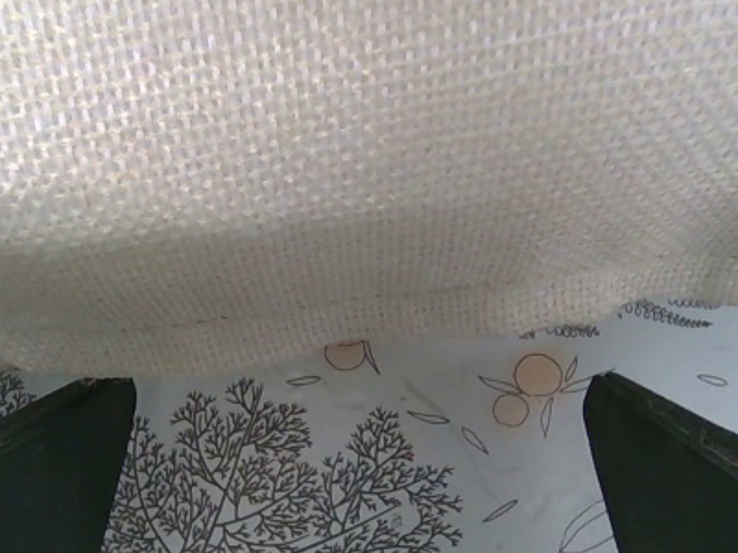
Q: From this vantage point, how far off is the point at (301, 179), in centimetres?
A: It's 8.5 centimetres away.
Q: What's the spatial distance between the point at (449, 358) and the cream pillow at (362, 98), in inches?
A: 4.2 inches or so.
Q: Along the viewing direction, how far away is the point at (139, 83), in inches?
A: Maybe 3.0 inches.
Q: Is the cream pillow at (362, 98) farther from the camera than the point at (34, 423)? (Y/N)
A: N
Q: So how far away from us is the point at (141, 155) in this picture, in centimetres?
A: Roughly 8.1 centimetres from the viewpoint.
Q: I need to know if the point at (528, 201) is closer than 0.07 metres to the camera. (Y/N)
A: N
